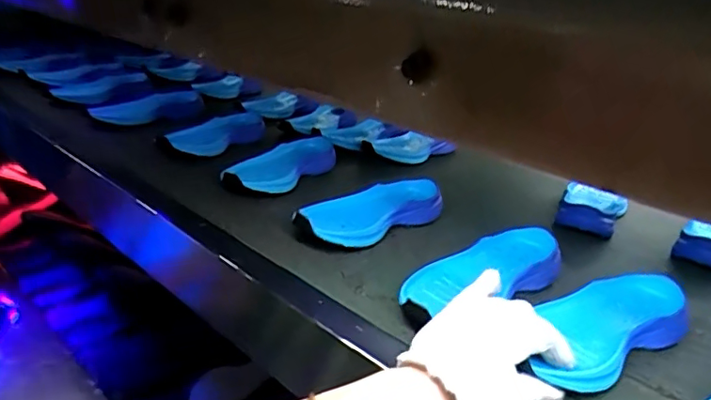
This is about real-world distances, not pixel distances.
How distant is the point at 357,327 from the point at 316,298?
0.057m

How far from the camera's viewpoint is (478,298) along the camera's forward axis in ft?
1.509

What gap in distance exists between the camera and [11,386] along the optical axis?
3.334ft

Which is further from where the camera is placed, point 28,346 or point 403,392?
point 28,346

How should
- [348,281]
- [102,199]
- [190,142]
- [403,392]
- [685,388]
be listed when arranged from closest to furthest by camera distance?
1. [403,392]
2. [685,388]
3. [348,281]
4. [102,199]
5. [190,142]

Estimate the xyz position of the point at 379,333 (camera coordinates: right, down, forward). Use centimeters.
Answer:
(2.2, 12.2, 49.4)

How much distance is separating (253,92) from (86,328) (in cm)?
67.7

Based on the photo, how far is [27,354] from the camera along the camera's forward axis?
39.88 inches

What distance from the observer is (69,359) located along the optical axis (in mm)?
1036

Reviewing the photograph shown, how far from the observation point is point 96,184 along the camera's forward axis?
0.775 metres

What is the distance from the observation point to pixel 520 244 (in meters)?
0.632

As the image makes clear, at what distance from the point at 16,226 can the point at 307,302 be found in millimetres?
1355

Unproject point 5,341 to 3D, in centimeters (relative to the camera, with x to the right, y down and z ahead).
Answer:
(-66.9, 27.0, 104.1)

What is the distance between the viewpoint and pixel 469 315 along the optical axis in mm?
445

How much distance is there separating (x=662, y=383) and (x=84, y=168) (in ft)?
2.509

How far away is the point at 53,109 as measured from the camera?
1.102 meters

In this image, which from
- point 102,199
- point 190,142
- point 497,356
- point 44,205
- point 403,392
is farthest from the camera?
point 44,205

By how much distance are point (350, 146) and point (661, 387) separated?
68.2 centimetres

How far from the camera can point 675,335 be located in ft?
1.725

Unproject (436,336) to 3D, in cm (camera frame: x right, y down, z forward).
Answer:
(6.4, 10.7, 42.6)

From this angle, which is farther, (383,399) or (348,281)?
(348,281)

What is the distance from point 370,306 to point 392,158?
1.599 feet
